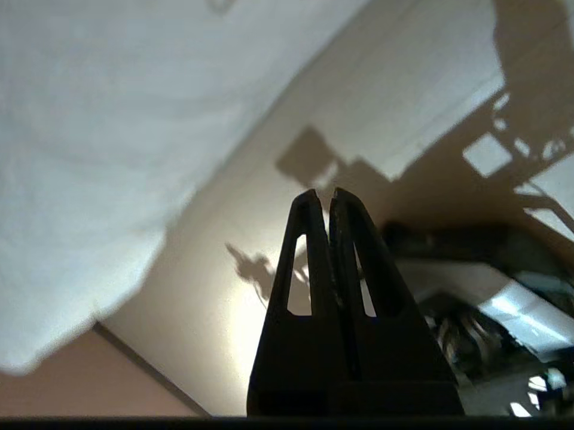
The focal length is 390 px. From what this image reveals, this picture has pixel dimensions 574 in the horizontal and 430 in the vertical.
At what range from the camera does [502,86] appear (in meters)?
0.740

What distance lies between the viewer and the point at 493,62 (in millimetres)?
723

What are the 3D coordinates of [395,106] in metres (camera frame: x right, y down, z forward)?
(0.233, -0.234, 0.824)

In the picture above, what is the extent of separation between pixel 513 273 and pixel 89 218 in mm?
729

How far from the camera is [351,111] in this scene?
0.868 meters

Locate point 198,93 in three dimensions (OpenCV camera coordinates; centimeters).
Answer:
(-7.8, -10.7, 34.5)

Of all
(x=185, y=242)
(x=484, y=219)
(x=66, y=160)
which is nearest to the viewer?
(x=66, y=160)

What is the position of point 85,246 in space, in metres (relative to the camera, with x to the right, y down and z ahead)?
(-0.278, 0.045, 0.539)

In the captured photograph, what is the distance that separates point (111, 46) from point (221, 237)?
0.966m

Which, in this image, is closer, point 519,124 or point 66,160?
point 66,160

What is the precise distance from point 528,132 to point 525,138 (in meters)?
0.013

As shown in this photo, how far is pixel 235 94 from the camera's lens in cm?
36.1

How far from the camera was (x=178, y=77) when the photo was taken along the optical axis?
33.1cm

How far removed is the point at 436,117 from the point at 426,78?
8.9 cm

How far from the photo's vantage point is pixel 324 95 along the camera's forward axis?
0.870m

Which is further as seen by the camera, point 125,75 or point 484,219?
point 484,219

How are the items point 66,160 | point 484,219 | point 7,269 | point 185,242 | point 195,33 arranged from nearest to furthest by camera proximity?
point 195,33, point 66,160, point 7,269, point 484,219, point 185,242

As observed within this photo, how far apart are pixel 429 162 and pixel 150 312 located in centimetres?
135.6

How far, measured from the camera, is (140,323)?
1794mm

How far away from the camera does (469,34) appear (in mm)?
710

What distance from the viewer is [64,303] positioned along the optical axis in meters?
0.679

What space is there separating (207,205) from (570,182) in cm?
94.6

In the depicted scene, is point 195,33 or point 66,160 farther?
point 66,160
